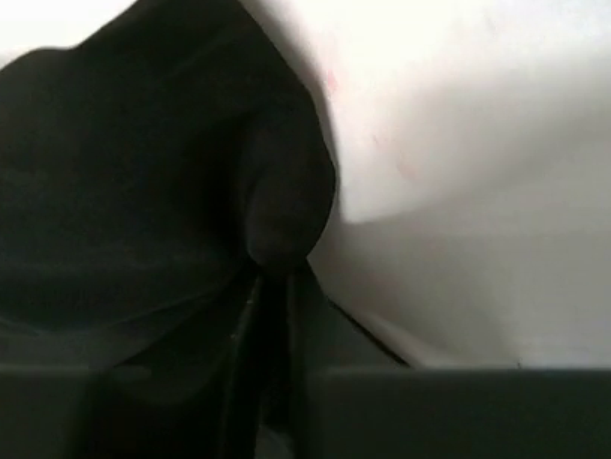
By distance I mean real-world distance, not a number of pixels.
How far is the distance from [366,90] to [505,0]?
2.9 cm

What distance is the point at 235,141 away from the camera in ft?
0.390

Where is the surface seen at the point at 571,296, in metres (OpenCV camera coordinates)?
(0.047, 0.012, 0.105)

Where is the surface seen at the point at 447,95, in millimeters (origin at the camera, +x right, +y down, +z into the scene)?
(23, -22, 93)

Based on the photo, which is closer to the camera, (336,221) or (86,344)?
(336,221)

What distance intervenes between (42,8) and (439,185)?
10.2 cm

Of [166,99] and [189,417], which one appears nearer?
[189,417]

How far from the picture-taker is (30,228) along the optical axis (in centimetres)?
14.8

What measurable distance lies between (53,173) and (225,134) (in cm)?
4.9

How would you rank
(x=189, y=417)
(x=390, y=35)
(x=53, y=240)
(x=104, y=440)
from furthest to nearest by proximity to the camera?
(x=53, y=240)
(x=390, y=35)
(x=189, y=417)
(x=104, y=440)

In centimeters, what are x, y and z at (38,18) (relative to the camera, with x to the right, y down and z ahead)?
(-6.5, -5.1, 13.9)

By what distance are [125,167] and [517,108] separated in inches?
3.32

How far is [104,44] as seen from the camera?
12.1 centimetres

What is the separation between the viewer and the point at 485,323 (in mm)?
121

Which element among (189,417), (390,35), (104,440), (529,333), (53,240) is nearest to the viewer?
(104,440)

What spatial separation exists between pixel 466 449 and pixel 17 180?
141 mm

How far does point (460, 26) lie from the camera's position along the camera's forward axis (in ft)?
0.278

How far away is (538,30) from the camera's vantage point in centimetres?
7.9

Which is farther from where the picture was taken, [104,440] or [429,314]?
[429,314]

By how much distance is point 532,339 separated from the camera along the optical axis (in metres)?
0.117

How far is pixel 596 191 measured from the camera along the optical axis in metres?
0.089

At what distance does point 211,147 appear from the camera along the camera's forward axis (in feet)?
0.400
